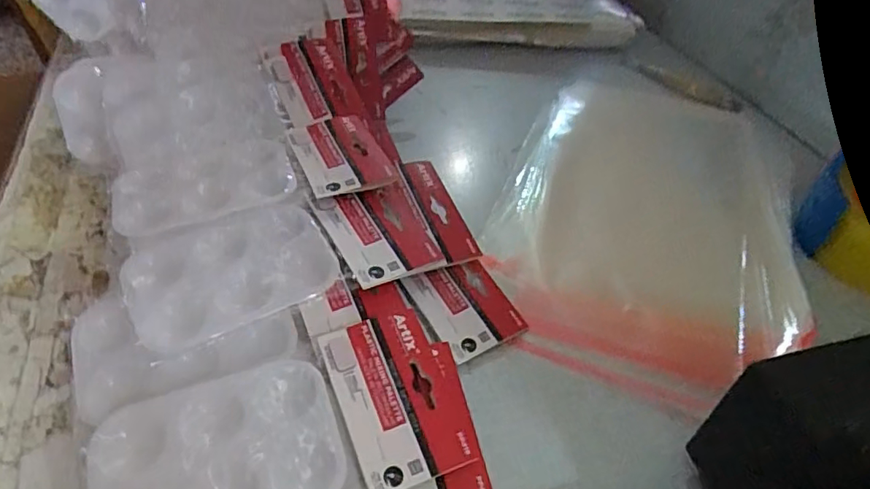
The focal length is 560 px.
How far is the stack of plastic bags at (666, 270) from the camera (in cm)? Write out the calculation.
Edge pixels: (647, 90), (647, 396)
Physical span ≈ 26.4 cm
Apparent span = 396 - 90 = 306 px
Depth = focal length × physical span / apparent span = 560 × 26.4 / 306 = 48.3 cm
